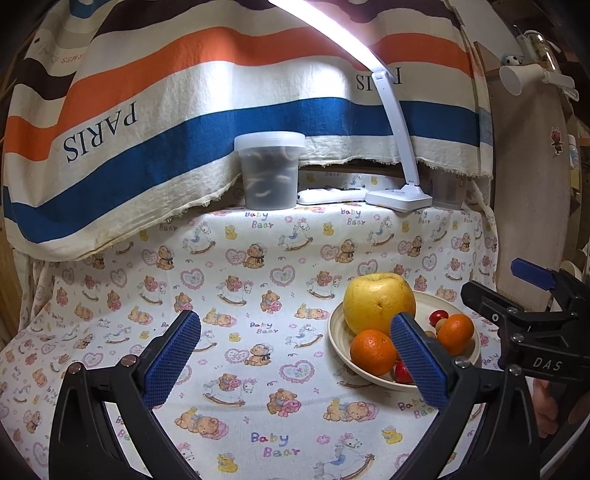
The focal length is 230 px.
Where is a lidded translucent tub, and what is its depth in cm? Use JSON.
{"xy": [271, 170], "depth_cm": 29.2}
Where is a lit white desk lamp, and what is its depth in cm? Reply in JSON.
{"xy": [400, 194], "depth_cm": 33.9}
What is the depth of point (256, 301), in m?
0.321
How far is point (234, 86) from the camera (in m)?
0.269
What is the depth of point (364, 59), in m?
0.233
